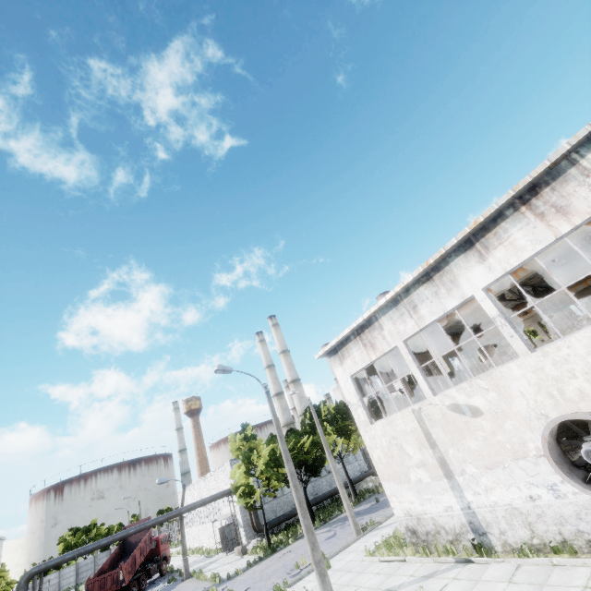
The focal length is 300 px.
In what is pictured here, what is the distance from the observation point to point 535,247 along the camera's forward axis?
9688mm

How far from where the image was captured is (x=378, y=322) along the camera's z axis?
14.8m

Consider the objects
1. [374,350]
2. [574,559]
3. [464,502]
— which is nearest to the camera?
[574,559]

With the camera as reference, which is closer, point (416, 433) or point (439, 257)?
point (439, 257)

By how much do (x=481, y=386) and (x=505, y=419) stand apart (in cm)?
124

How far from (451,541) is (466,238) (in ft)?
39.6

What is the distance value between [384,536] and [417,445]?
26.6 ft

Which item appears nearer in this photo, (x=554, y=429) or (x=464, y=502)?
(x=554, y=429)

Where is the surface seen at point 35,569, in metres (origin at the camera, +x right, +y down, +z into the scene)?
(-18.14, 19.11, 20.62)

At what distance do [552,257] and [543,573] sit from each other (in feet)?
34.3

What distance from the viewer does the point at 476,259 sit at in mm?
11117

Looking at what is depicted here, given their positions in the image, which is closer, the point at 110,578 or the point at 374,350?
the point at 374,350

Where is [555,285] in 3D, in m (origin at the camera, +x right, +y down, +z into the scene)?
(20.56, -0.77, 23.38)

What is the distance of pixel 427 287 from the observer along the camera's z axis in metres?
12.7

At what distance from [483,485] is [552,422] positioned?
394 cm

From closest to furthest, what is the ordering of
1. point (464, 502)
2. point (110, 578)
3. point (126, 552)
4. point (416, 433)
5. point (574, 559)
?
1. point (574, 559)
2. point (464, 502)
3. point (416, 433)
4. point (110, 578)
5. point (126, 552)

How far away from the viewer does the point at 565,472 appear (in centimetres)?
865

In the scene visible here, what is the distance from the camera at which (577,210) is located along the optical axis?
29.1 ft

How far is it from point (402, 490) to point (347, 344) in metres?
7.18

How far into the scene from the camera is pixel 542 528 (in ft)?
31.2

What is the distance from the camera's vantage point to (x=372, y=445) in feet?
49.5

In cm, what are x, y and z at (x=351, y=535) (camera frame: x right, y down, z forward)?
(370, 1588, 1958)

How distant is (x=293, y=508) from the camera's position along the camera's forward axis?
1293 inches
